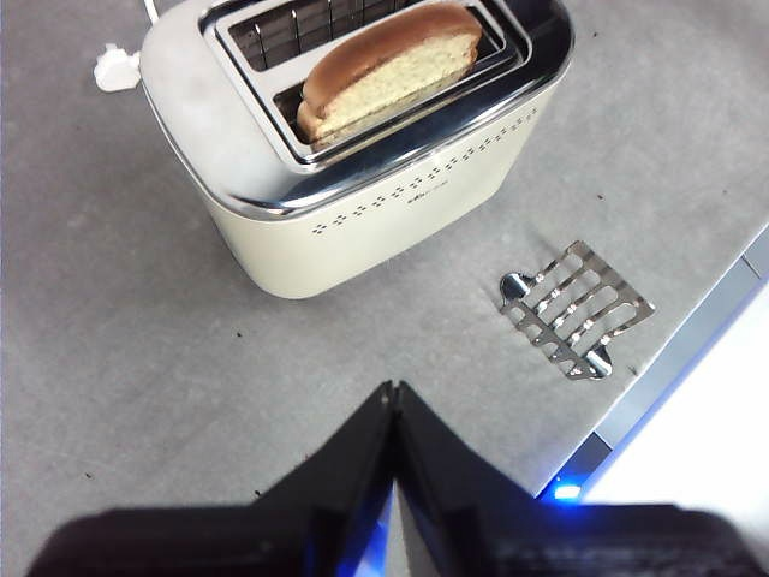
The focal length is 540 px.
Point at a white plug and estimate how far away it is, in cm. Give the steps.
Location: (115, 66)
Edges: (117, 47), (117, 91)
Size in the image = 91 − 47 = 44 px
Actual size ≈ 3.8 cm
Depth = focal length × actual size ÷ size in the image = 540 × 3.8 ÷ 44 = 46.6 cm
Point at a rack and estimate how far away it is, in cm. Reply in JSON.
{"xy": [577, 308], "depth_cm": 47.6}
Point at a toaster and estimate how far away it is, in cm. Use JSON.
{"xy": [362, 144], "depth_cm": 29.8}
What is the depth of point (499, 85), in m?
0.32
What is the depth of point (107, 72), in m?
0.48
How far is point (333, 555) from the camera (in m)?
0.07
